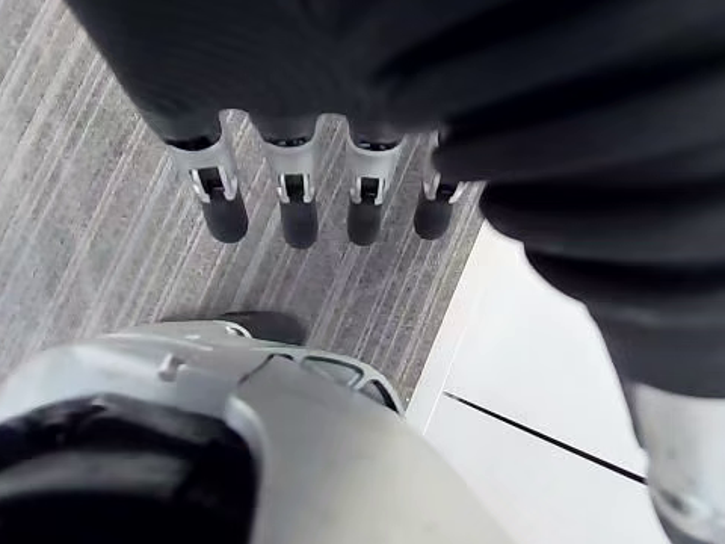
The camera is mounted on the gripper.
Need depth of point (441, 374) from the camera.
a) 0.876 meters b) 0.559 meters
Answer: b
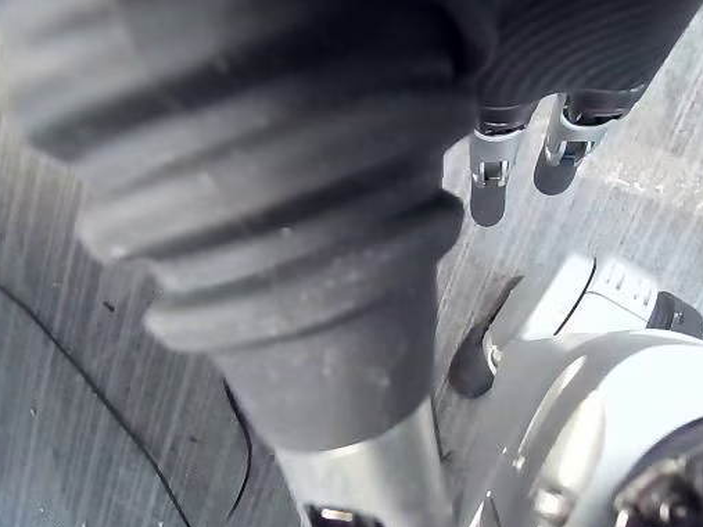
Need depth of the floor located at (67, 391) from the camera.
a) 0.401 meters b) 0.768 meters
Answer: b
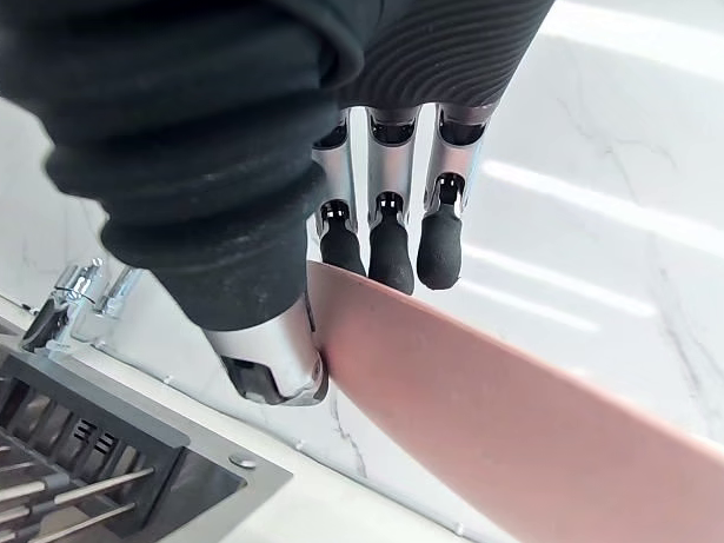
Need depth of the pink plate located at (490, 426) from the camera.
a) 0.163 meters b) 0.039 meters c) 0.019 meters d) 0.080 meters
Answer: d
